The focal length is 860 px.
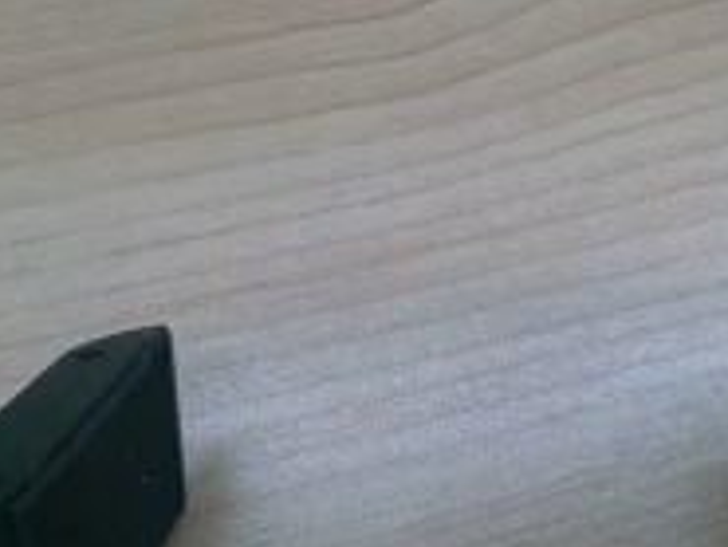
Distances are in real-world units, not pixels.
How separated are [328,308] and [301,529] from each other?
3.1 centimetres

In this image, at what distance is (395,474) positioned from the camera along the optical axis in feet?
0.343

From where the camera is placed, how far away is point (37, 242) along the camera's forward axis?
126 mm

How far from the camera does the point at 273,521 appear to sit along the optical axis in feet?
0.334

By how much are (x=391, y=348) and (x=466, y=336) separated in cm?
1.0

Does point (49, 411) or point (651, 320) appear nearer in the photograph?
point (49, 411)

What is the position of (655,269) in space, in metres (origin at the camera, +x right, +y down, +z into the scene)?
(0.041, 0.000, 0.119)

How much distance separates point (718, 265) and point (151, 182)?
0.084 m

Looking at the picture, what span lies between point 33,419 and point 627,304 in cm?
7.8

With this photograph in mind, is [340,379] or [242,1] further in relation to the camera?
[242,1]

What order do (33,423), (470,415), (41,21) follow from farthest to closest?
(41,21) → (470,415) → (33,423)

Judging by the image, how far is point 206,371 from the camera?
11.3cm

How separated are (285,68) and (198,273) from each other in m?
0.041

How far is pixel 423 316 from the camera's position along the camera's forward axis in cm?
11.7

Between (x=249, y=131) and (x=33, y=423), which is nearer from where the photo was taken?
(x=33, y=423)

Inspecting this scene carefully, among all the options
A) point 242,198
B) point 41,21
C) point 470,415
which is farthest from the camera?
point 41,21

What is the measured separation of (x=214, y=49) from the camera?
0.145 m

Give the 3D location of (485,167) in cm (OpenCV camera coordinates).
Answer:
(1.9, -1.6, 13.0)

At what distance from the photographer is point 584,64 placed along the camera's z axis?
0.141 metres

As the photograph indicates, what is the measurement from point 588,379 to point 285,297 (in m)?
0.043

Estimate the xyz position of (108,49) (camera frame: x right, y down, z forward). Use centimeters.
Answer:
(-4.2, -3.7, 14.6)

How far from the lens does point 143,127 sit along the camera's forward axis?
0.137m

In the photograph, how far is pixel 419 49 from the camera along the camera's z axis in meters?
0.144
